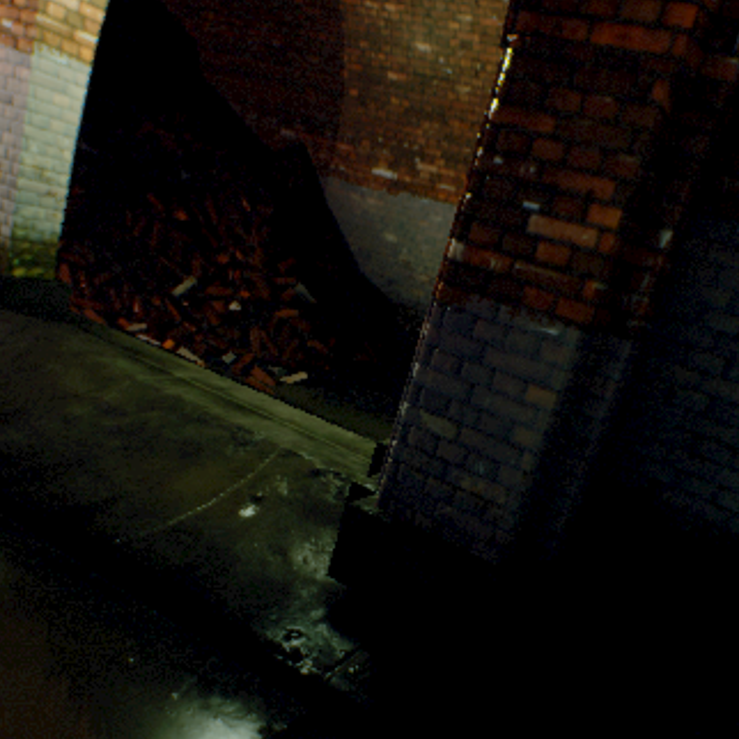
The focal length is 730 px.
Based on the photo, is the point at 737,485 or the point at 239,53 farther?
the point at 239,53

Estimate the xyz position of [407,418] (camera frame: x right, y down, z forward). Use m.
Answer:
(0.18, 0.24, 3.39)

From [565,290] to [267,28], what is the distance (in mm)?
8591

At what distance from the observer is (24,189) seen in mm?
5815

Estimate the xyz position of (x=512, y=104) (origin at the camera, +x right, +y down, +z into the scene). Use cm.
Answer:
(59, -105, 313)

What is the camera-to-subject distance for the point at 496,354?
10.4 ft

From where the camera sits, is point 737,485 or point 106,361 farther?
point 106,361

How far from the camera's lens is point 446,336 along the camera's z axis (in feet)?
10.8

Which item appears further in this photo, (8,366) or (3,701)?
(8,366)

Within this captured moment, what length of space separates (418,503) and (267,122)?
854 cm

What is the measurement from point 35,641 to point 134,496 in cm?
118

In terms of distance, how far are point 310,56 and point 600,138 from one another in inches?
313

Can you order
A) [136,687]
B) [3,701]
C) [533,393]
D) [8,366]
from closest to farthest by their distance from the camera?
[3,701], [136,687], [533,393], [8,366]

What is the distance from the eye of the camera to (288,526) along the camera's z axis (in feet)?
12.5

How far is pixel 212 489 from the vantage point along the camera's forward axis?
404 cm

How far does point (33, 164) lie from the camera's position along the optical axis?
5821mm

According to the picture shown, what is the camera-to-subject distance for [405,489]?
340 cm

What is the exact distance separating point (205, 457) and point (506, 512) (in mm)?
1937

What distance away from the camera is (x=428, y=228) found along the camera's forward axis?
9587mm

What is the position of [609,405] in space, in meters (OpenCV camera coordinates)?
(1.08, 0.17, 3.27)

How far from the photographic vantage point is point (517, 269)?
10.2ft

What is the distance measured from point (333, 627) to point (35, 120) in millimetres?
4518

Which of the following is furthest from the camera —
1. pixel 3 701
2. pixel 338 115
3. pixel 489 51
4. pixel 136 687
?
pixel 338 115
